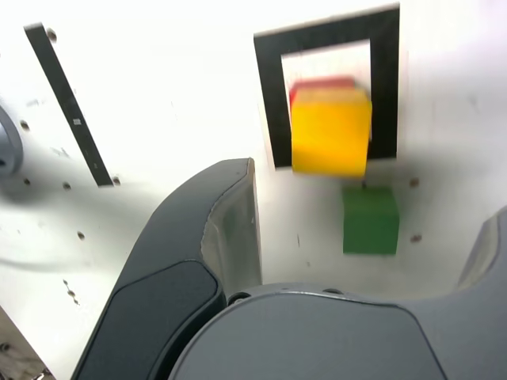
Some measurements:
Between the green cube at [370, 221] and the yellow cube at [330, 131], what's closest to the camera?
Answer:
The yellow cube
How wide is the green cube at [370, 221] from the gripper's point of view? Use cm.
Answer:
~4.0cm
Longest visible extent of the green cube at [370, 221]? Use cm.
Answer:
~5.7cm
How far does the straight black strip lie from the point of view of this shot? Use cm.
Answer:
~28.1cm
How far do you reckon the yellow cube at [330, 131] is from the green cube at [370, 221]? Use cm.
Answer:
~9.7cm
